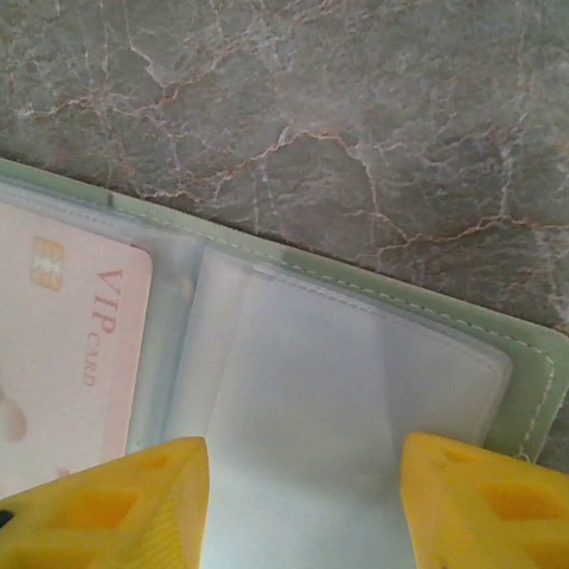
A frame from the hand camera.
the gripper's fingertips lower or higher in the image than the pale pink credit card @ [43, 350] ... lower
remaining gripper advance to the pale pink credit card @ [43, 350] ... 1.0 in
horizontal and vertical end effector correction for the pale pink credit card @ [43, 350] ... 2.5 in to the left; 0.3 in up
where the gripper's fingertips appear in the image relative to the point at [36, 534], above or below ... above
